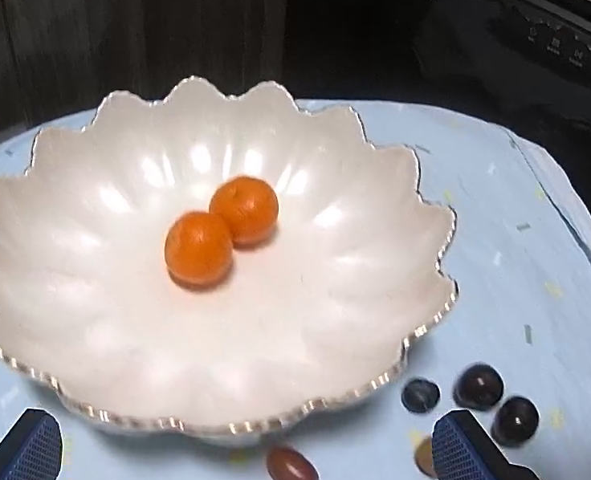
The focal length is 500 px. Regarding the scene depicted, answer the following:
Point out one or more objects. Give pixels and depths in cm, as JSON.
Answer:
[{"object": "blueberry", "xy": [419, 396], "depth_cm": 26.2}, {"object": "red grape tomato", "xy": [293, 469], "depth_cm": 22.2}, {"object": "white scalloped bowl", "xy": [108, 311], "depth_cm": 28.5}]

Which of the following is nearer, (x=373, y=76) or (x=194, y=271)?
(x=194, y=271)

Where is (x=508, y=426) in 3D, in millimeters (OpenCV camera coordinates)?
(122, 101, 244)

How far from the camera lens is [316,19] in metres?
0.660

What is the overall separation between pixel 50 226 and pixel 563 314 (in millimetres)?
366

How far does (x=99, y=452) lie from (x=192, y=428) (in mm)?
83

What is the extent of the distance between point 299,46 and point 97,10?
31.2 cm

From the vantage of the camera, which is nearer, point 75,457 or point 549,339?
point 75,457

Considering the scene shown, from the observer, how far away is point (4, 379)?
24.5cm

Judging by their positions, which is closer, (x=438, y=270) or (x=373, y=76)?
(x=438, y=270)

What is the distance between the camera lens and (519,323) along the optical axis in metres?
0.315

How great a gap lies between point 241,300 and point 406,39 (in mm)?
444

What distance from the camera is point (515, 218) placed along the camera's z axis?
393 millimetres

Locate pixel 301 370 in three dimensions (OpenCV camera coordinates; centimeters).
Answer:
(0.4, 7.3, 26.9)

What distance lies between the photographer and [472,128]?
475 mm

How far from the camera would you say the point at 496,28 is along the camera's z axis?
0.490m

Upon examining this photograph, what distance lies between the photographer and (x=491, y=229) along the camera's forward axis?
1.251ft

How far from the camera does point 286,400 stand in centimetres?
24.4
